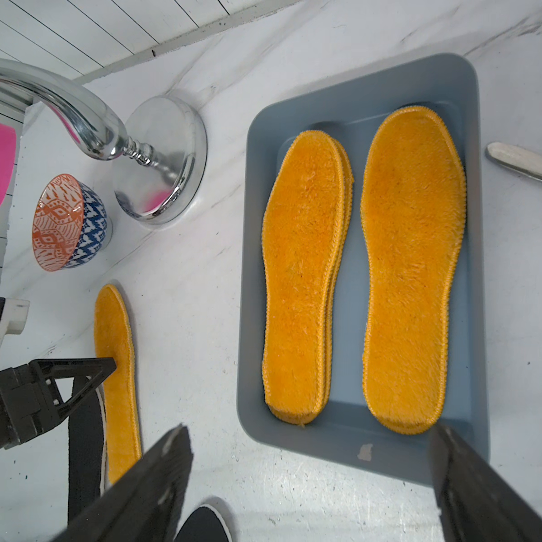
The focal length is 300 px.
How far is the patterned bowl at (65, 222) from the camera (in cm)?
40.4
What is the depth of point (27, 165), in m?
0.56
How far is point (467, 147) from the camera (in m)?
0.22
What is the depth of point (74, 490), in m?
0.40
